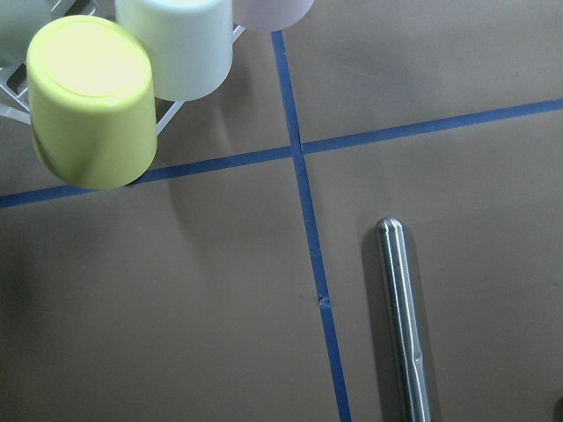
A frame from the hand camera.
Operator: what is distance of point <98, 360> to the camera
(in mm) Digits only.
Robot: 348
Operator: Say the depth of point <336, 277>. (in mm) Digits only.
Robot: 355
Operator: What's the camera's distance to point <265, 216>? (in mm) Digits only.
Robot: 353
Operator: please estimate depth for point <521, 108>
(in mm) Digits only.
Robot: 359
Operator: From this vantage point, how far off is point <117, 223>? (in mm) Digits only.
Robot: 348
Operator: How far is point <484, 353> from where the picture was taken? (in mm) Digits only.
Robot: 359
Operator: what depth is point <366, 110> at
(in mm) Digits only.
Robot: 355
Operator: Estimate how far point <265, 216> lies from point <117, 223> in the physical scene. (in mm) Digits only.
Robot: 126
